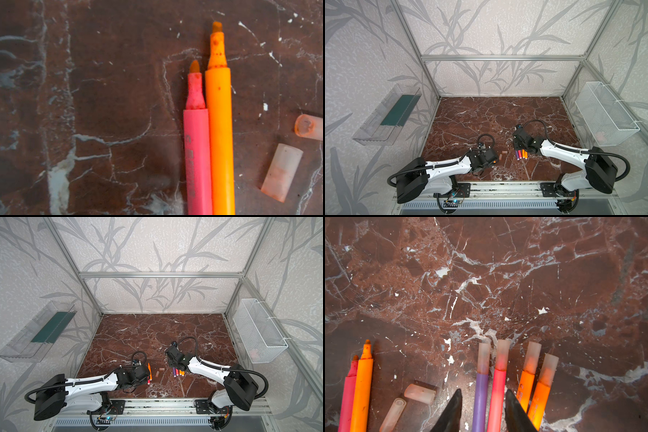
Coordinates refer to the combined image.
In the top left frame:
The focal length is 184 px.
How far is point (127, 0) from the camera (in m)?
0.102
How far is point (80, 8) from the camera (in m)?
0.097
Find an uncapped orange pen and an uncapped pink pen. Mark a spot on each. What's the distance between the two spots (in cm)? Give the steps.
Uncapped orange pen: at (221, 146), depth ≈ 11.0 cm
Uncapped pink pen: at (198, 185), depth ≈ 10.9 cm
Offset in the image plane ≈ 2.6 cm
Depth offset = 11.0 − 10.9 = 0.1 cm
Distance = √(offset in the image plane² + depth offset²) = √(2.6² + 0.1²) = 2.6 cm
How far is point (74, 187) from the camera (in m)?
0.104
